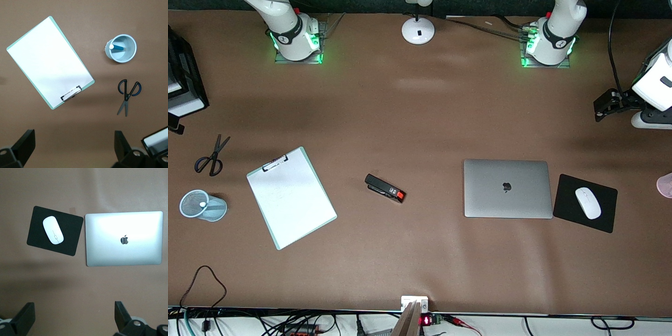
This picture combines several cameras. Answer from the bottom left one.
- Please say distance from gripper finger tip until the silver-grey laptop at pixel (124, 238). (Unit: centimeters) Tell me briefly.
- Looks like 43.0 cm.
